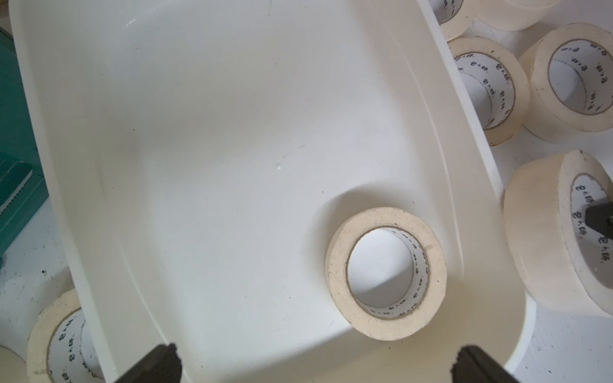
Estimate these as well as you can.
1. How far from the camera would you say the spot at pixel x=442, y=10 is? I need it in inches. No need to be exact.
13in.
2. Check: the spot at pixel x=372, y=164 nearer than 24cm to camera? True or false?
False.
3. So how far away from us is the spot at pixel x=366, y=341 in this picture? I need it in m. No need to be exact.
0.29m.
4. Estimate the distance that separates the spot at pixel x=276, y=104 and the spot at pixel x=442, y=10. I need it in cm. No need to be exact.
22cm.
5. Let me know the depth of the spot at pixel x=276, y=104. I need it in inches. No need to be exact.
13in.
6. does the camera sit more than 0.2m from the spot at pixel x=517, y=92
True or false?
True.
